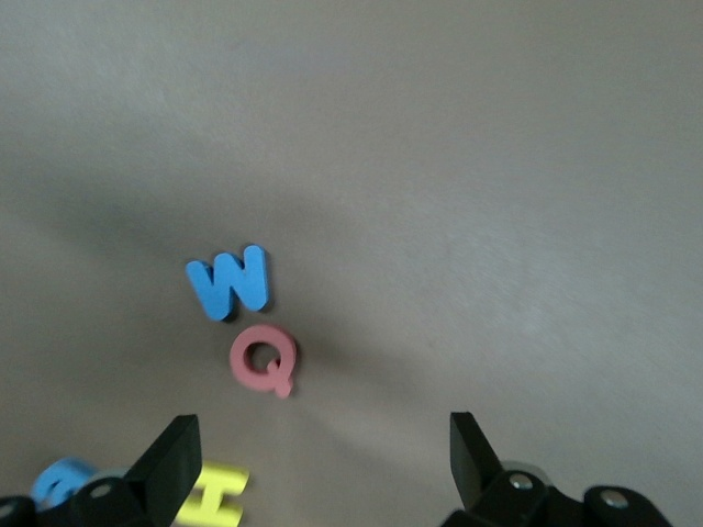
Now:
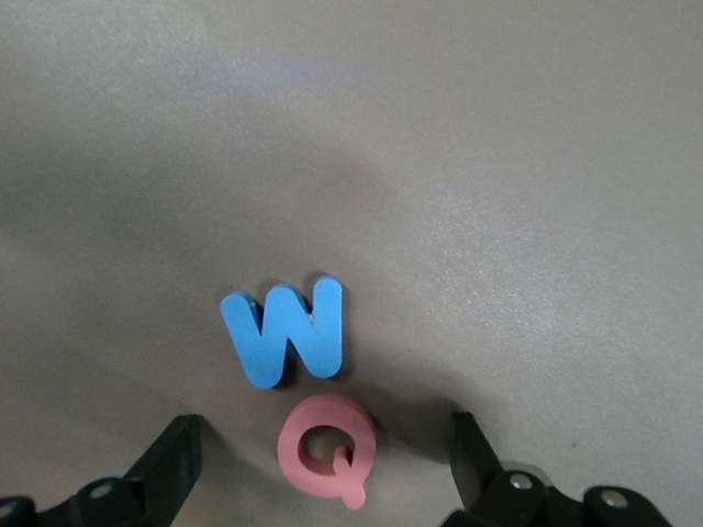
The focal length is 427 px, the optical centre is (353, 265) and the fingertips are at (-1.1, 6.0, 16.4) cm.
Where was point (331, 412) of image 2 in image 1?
[264, 334]
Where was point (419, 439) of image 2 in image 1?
[326, 350]
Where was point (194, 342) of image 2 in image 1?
[171, 295]
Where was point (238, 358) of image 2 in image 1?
[199, 302]
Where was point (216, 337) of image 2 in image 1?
[183, 290]
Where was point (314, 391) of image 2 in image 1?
[253, 322]
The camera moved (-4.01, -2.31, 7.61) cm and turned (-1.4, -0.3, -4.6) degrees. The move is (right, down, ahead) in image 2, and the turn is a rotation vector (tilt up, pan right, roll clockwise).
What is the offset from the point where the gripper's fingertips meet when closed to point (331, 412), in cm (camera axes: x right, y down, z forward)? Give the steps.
In image 1: (264, 334)
Lens distortion: small
Corrected for the turn = (264, 334) rotated by (1.4, 0.3, 4.6) degrees = (262, 316)
Disparity in y = 316 − 412 = -96 px
Pixels from centre = 316 − 265 = 51 px
Depth = (focal length × move down − pixels from centre × move ahead) / disparity = (427 × (-2.31) − 51 × 7.61) / (-96) = (-986.37 − 388.11) / (-96) = -1374.48 / (-96) = 14.3 cm
Right of the camera = (x − centre x) × depth / focal length = (331 − 353) × 14.3 / 427 = -0.7 cm
Down from the camera = (y − centre y) × depth / focal length = (412 − 265) × 14.3 / 427 = 4.9 cm
Offset = (right, down, depth) − fingertips = (-0.7, 4.9, 14.3) − (-1.1, 6.0, 16.4) = (0.4, -1.1, -2.1) cm
Would the fingertips close on that exact spot? maybe
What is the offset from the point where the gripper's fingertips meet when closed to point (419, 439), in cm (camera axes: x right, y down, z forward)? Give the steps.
In image 1: (326, 350)
Lens distortion: small
Corrected for the turn = (326, 350) rotated by (1.4, 0.3, 4.6) degrees = (322, 337)
Disparity in y = 337 − 439 = -102 px
Pixels from centre = 337 − 265 = 72 px
Depth = (focal length × move down − pixels from centre × move ahead) / disparity = (427 × (-2.31) − 72 × 7.61) / (-102) = (-986.37 − 547.92) / (-102) = -1534.29 / (-102) = 15.0 cm
Right of the camera = (x − centre x) × depth / focal length = (419 − 353) × 15.0 / 427 = 2.3 cm
Down from the camera = (y − centre y) × depth / focal length = (439 − 265) × 15.0 / 427 = 6.1 cm
Offset = (right, down, depth) − fingertips = (2.3, 6.1, 15.0) − (-1.1, 6.0, 16.4) = (3.4, 0.1, -1.4) cm
Would the fingertips close on that exact spot? maybe
